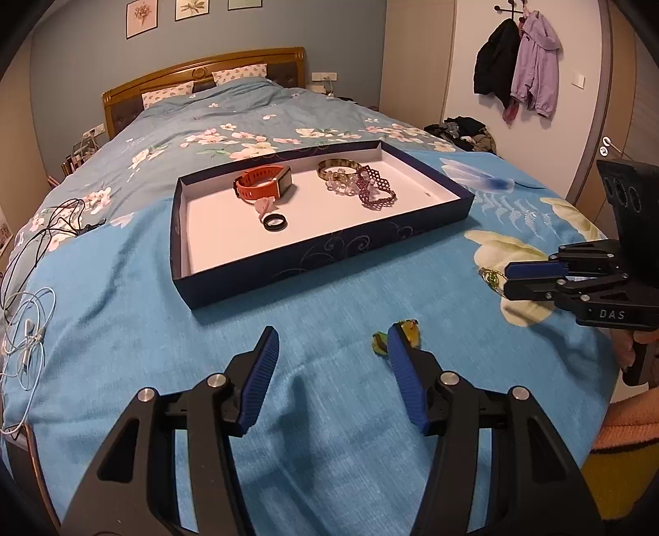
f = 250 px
the dark blue tray at (288, 264) / the blue floral blanket at (330, 412) distance: 0.10 meters.
distance from camera to the spot at pixel (279, 73): 1.65 meters.
greater camera distance (the spot at pixel (503, 163), the dark blue tray at (288, 264)): The spot at pixel (503, 163).
camera range to the blue floral blanket at (330, 412): 0.12 meters.
measured distance the spot at pixel (256, 204) to the spot at pixel (503, 163): 0.55 meters.
